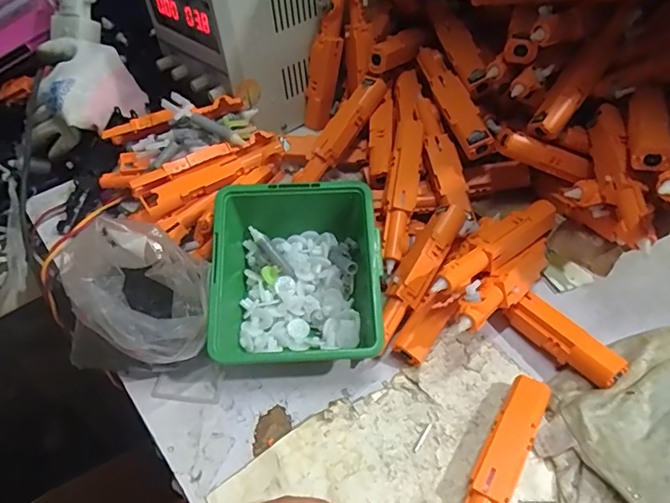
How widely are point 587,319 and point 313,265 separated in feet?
0.661

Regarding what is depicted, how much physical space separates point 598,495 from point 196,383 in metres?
0.253

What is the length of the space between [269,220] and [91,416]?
832 millimetres

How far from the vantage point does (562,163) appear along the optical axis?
0.374 metres

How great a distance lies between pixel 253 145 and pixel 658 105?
0.293m

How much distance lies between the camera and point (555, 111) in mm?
362

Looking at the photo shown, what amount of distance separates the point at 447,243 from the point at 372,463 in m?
0.155

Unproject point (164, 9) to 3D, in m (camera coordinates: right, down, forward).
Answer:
(-0.146, -0.207, 0.434)

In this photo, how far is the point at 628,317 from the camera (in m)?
0.365

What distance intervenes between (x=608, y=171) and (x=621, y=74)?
80mm

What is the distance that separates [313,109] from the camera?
0.475 metres

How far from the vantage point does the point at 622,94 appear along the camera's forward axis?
363 mm

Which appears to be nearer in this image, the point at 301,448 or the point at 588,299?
the point at 301,448

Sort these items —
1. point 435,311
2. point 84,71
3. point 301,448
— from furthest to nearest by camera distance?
point 84,71, point 435,311, point 301,448

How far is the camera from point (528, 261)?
0.359m

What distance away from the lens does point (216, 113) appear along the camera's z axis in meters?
0.416

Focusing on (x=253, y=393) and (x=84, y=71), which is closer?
(x=253, y=393)

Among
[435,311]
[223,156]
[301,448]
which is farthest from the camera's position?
[223,156]

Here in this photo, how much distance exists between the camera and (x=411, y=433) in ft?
1.042

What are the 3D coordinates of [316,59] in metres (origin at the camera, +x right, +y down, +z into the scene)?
(-0.016, -0.167, 0.444)

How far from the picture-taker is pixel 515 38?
35.9 cm

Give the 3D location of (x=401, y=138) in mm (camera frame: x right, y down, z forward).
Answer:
(53, -89, 402)

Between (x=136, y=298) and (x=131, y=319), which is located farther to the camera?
(x=136, y=298)
